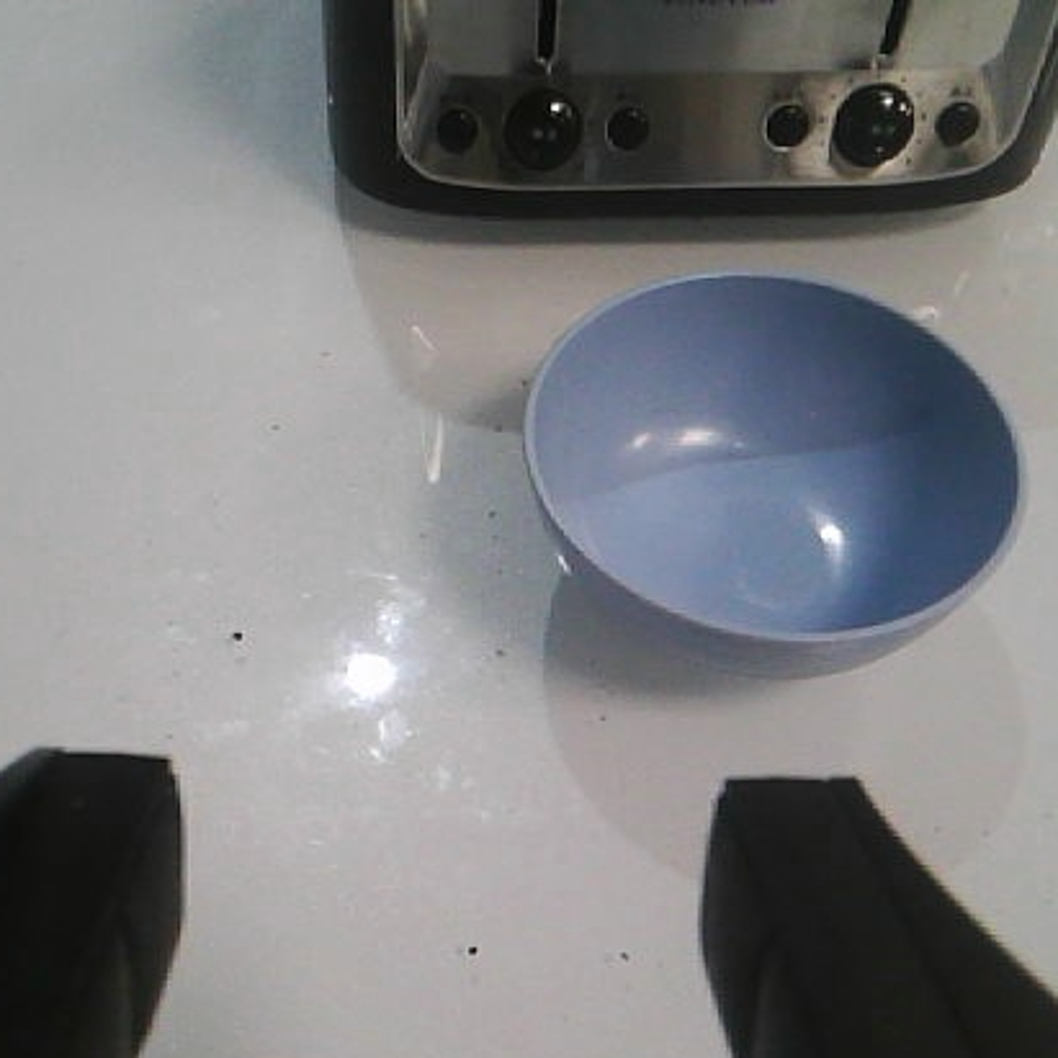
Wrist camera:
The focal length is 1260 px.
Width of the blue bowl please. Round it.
5 in
